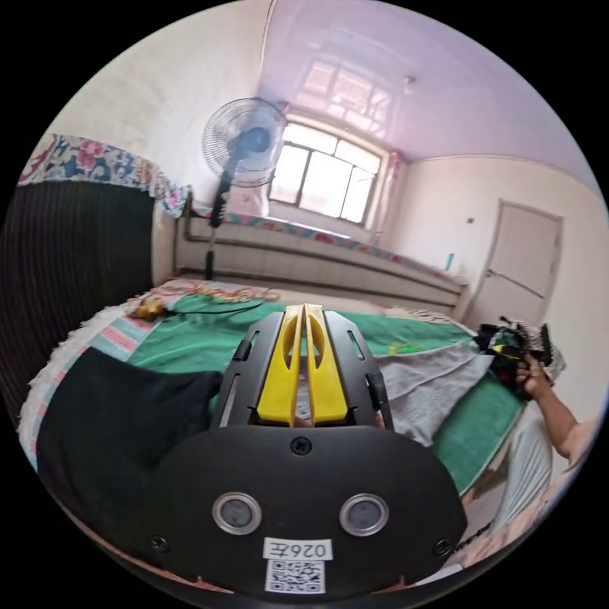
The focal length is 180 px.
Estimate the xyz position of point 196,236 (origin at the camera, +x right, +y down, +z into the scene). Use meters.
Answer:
(-0.948, -0.627, 1.273)

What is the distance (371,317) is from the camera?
37.24 inches

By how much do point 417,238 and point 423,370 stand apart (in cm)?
389.2

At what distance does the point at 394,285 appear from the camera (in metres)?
2.029

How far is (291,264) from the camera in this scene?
1.600 meters

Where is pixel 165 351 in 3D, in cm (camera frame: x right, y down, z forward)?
(-41.1, 11.9, 40.9)

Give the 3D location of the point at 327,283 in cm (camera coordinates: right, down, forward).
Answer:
(20.0, -27.7, 178.5)

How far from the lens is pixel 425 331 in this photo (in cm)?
96.1

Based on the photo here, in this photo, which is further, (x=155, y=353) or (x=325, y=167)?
(x=325, y=167)

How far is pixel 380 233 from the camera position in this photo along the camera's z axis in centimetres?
400.7

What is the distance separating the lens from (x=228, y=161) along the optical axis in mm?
798

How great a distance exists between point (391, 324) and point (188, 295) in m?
1.040

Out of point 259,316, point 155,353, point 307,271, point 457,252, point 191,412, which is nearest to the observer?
point 191,412

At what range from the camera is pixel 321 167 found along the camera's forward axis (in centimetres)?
319.1

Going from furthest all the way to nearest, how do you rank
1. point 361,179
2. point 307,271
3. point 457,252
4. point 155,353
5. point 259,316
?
point 361,179 → point 457,252 → point 307,271 → point 259,316 → point 155,353

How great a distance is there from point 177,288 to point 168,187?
2.238 feet

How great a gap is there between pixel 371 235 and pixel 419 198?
1.546 metres

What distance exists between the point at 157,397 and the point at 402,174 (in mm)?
5525

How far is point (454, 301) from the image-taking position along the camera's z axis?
8.508 ft

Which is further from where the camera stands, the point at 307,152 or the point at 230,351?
the point at 307,152

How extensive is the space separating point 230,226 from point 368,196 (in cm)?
390.7

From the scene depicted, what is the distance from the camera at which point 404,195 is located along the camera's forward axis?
360.0cm

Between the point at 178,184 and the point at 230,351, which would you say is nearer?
the point at 230,351
